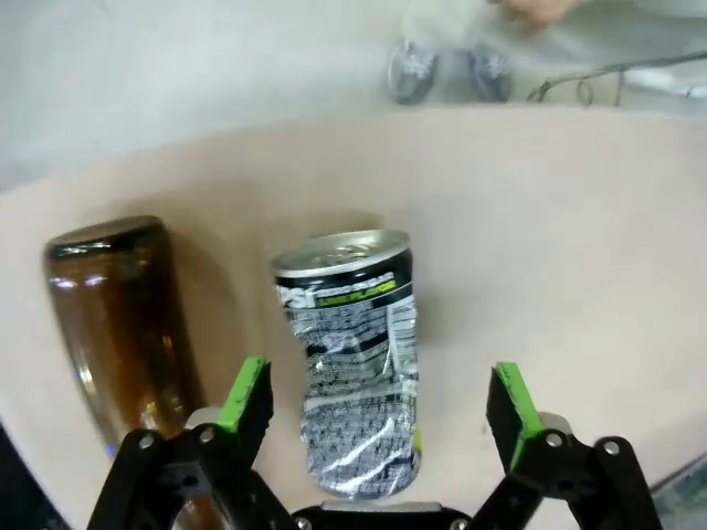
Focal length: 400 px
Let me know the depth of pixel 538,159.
Around 16.5 centimetres.
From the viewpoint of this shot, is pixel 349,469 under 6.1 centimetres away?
no
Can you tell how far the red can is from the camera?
I can't find the red can in this picture.
